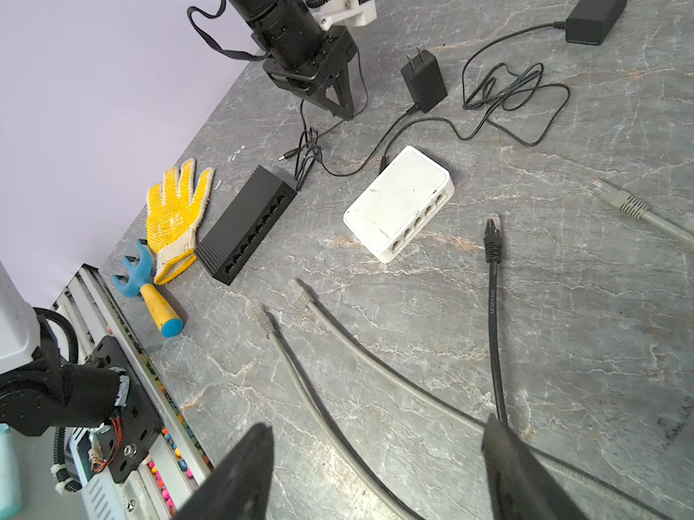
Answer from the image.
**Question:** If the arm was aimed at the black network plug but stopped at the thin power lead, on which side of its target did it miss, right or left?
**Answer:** left

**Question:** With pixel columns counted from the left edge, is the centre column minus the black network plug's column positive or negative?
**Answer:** negative

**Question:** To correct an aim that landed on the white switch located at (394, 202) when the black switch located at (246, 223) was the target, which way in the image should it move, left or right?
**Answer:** left

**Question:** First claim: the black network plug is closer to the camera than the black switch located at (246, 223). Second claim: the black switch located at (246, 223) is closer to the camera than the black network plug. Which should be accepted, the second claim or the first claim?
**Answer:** the first claim

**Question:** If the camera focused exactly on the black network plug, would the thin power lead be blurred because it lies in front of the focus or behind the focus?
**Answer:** behind the focus

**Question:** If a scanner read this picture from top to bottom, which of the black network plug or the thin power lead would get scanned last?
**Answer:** the black network plug

